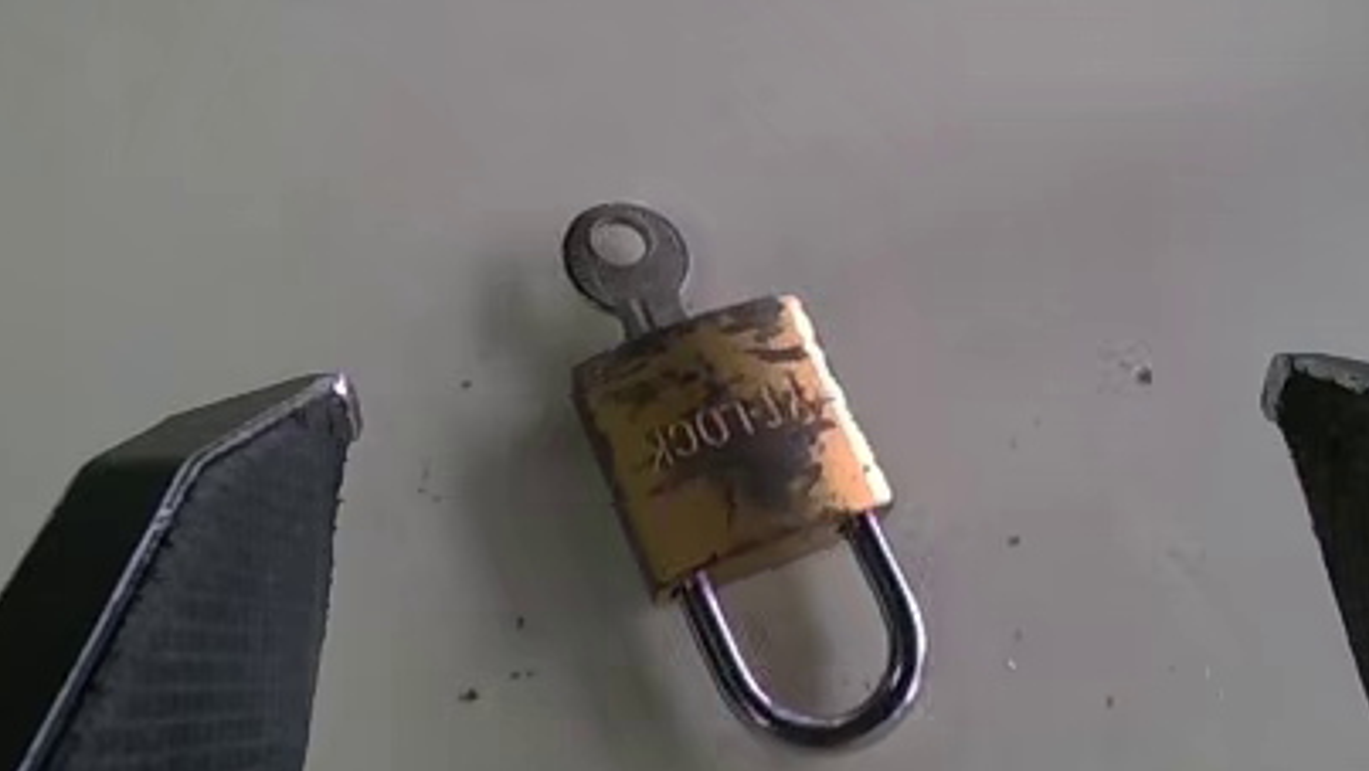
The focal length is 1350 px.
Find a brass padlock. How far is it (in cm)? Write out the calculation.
Position in the image: (728, 443)
Endpoints: (614, 206), (865, 741)
Span in the image = √((865 - 614)² + (741 - 206)²) = 591 px
Physical span ≈ 5.6 cm
Depth = focal length × physical span / span in the image = 1350 × 5.6 / 591 = 12.8 cm
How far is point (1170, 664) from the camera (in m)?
0.114
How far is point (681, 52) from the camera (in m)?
0.143
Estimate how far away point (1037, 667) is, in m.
0.115
